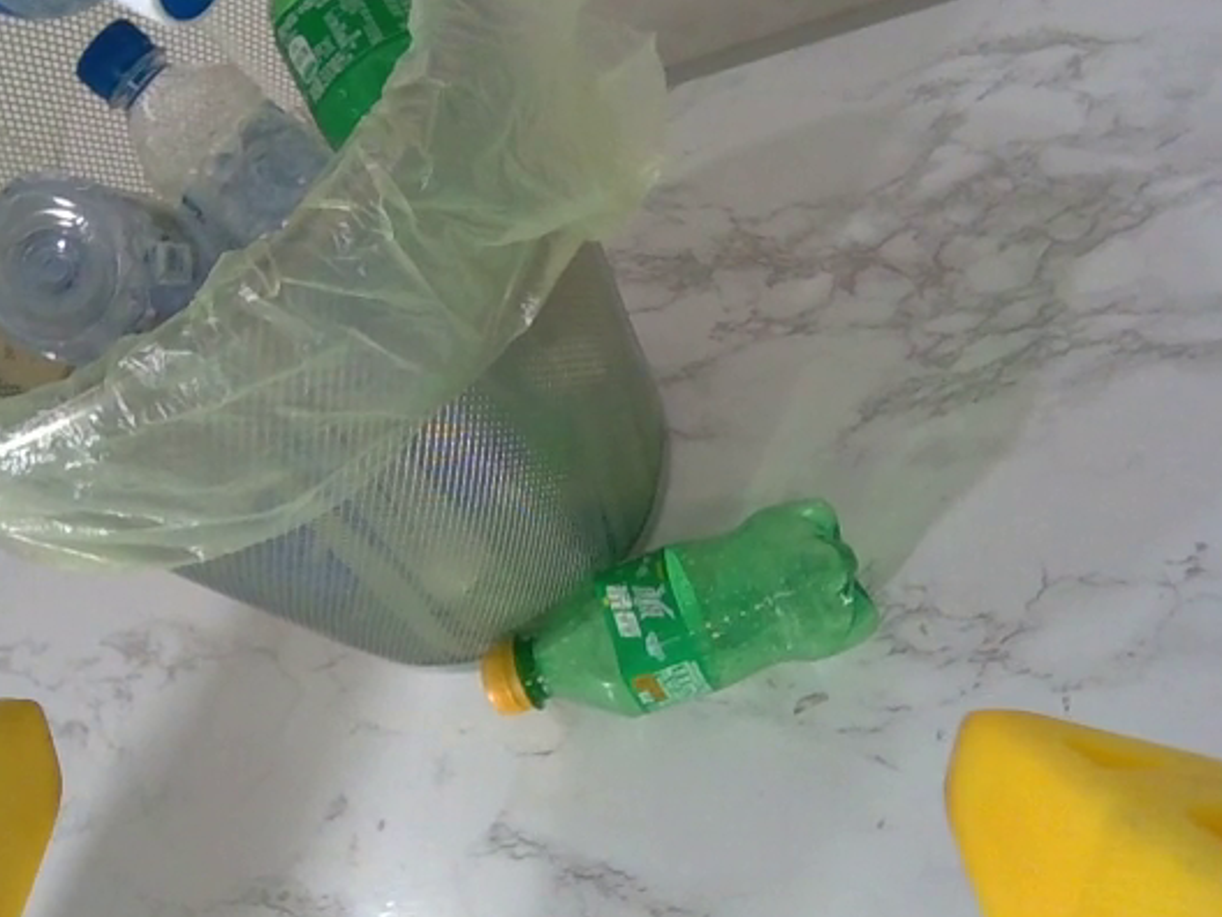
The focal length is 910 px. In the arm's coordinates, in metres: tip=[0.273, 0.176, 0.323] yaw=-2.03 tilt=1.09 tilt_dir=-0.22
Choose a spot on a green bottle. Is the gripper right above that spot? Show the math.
Green bottle: pixel (674, 626)
Spot straight below the gripper: below the picture
Offset right in the picture ≈ -0.039 m
Offset up in the picture ≈ 0.107 m
Picture right, in the arm's axes = (cos(yaw), sin(yaw)) = (cos(-2.03), sin(-2.03)) = (-0.443, -0.896)
Picture up, in the arm's axes = (-sin(yaw), cos(yaw)) = (0.896, -0.443)
Move = offset right × picture right + offset up × picture up = -0.039 × (-0.443, -0.896) + 0.107 × (0.896, -0.443) = (0.113, -0.012) m
New position = tip + move = (0.273, 0.176) + (0.113, -0.012) = (0.386, 0.164) m
Length of the move = √(0.113² + (-0.012)²) = 0.114 m
Lined up (within 0.02 m)? 0.114 ≥ 0.02, so no
